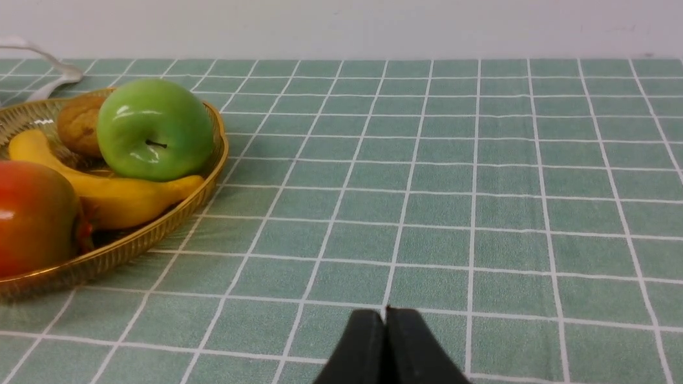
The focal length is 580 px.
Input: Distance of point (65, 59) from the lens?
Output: That's 70.1 centimetres.
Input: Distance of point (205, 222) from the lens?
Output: That's 41.3 centimetres.
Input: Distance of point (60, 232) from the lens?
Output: That's 35.0 centimetres.
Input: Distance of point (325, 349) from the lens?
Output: That's 31.0 centimetres.
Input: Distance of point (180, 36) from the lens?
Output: That's 65.6 centimetres.
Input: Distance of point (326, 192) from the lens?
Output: That's 43.0 centimetres.
